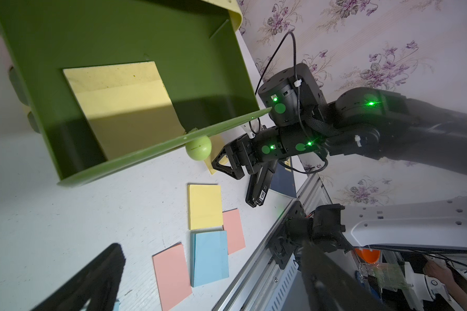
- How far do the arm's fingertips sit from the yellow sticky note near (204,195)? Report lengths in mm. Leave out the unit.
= 264
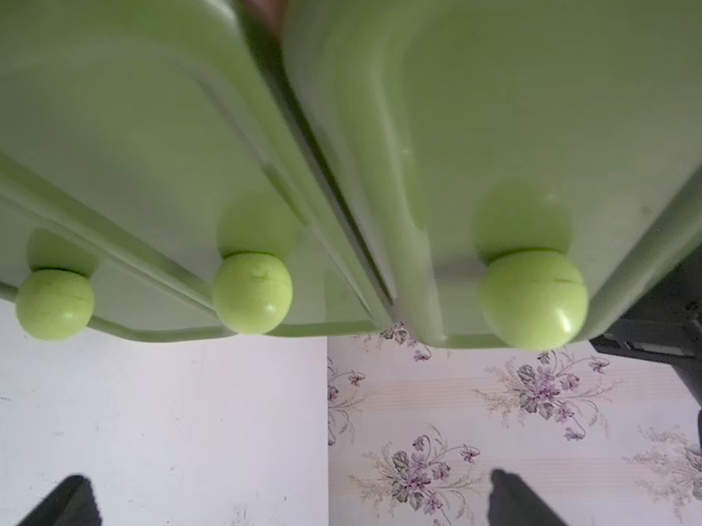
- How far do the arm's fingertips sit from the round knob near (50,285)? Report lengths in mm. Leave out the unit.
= 81
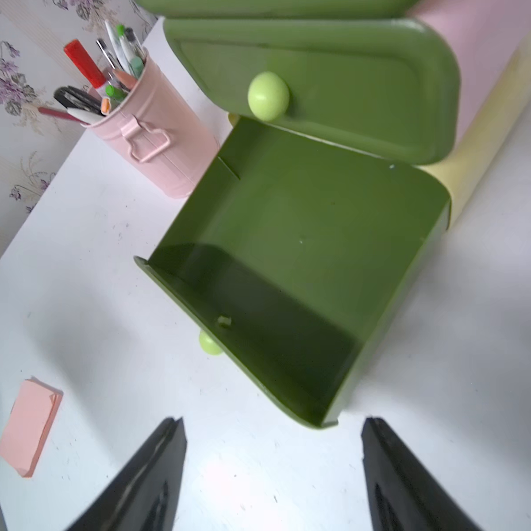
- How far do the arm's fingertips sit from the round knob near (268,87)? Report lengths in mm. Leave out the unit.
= 157
